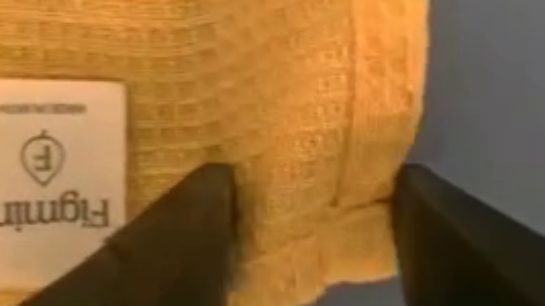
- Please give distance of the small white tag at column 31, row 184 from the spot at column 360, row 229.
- Close to 0.050 metres.
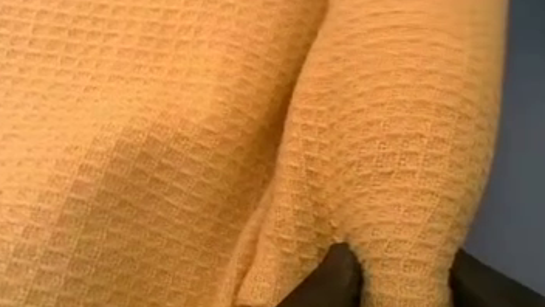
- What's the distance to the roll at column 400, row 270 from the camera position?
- Somewhere near 0.089 metres.
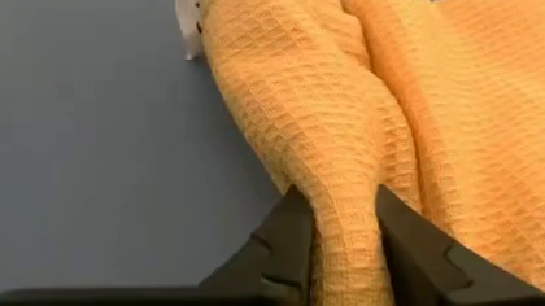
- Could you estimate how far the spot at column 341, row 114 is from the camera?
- The depth is 0.113 metres.
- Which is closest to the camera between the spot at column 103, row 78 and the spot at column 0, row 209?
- That would be the spot at column 0, row 209.
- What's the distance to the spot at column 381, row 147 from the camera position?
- It's roughly 0.120 metres from the lens.
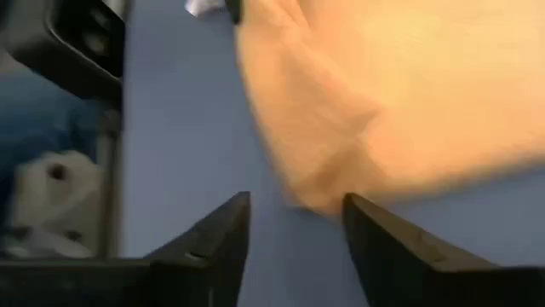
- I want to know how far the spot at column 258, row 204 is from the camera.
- That's 0.128 metres.
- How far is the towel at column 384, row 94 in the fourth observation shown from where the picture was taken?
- It's 0.129 metres away.
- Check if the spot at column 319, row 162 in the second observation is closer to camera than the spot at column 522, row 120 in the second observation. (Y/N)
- Y
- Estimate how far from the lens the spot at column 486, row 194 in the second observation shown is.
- Maybe 0.124 metres.
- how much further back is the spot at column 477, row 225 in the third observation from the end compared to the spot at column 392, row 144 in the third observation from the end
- Just about 0.023 metres.
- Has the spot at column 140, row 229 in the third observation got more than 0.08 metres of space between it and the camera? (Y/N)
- Y
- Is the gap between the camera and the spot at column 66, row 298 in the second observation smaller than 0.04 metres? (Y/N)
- N
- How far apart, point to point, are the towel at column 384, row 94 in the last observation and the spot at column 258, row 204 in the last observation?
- Around 0.078 metres, point to point.
